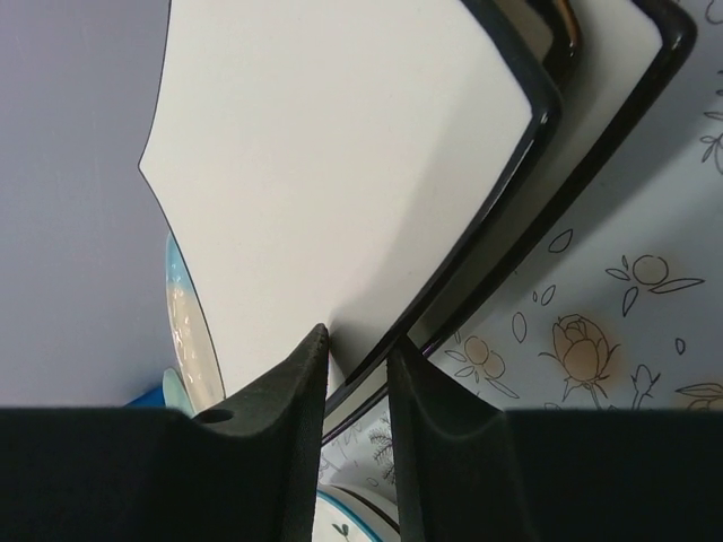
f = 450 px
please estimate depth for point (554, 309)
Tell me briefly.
Somewhere near 12.8 centimetres.
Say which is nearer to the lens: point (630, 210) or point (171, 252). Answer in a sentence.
It looks like point (630, 210) is nearer.
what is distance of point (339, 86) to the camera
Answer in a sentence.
It's about 13.6 centimetres away.
